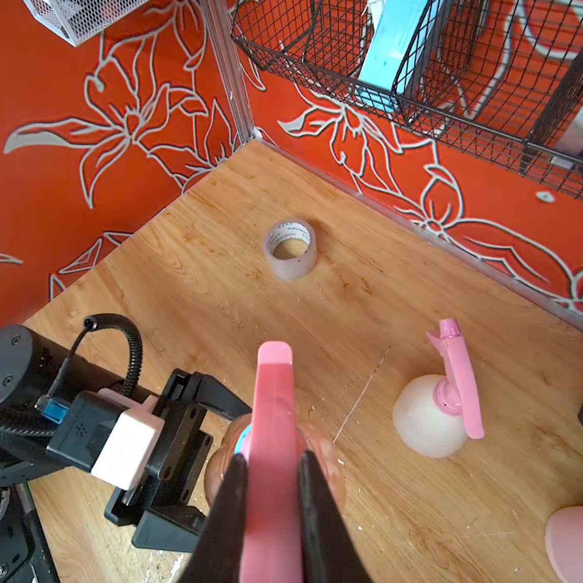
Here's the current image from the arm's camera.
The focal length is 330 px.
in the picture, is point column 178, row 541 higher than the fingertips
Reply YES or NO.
NO
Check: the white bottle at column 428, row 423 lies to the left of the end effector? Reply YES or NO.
NO
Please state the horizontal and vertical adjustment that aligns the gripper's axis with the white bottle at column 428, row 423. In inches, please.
right: 6.2 in, down: 7.2 in
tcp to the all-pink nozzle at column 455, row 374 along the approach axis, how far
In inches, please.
6.1 in
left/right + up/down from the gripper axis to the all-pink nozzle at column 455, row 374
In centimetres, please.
right: 15.2 cm, down: 9.9 cm
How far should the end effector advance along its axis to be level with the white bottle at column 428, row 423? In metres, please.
0.180 m
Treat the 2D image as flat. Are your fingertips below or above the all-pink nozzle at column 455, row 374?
below
